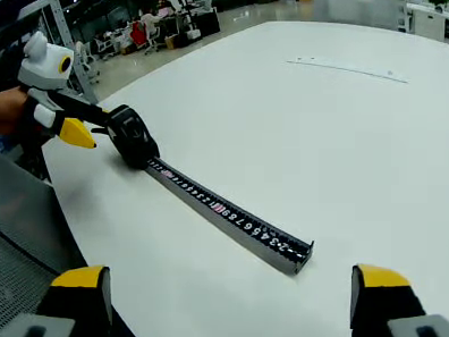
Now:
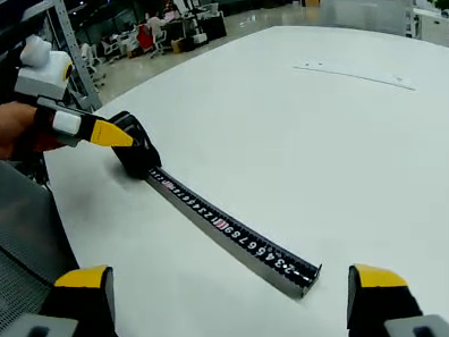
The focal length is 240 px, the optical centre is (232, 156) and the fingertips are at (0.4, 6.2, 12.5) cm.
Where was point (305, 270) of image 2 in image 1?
[298, 247]
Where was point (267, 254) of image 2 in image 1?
[262, 234]
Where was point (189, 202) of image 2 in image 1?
[188, 189]
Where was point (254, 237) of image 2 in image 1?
[250, 219]
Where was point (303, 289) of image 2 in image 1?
[296, 265]
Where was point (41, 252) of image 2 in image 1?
[45, 242]
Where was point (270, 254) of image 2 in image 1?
[265, 234]
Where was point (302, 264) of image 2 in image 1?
[295, 242]
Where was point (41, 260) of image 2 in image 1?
[45, 249]
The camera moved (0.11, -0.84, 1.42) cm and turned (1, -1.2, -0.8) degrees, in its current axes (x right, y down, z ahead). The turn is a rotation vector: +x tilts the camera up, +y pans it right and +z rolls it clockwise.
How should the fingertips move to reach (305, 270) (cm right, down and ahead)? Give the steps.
In image 1: (298, 247)
Lens distortion: too large to triangulate
Depth by eye ~ 16.7 cm
Right of the camera ~ 5.6 cm
Down from the camera ~ 8.9 cm
From the fingertips = (right, down, depth) - fingertips = (5.6, 8.9, 16.7) - (0.4, 6.2, 12.5) = (5.2, 2.7, 4.2) cm
Is that point where the fingertips would close? no
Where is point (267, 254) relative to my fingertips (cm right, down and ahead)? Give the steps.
In image 1: (262, 234)
Lens distortion: too large to triangulate
Depth by eye ~ 18.9 cm
Right of the camera ~ 2.9 cm
Down from the camera ~ 8.3 cm
From the fingertips = (right, down, depth) - fingertips = (2.9, 8.3, 18.9) - (0.4, 6.2, 12.5) = (2.5, 2.1, 6.4) cm
Is that point where the fingertips would close? no
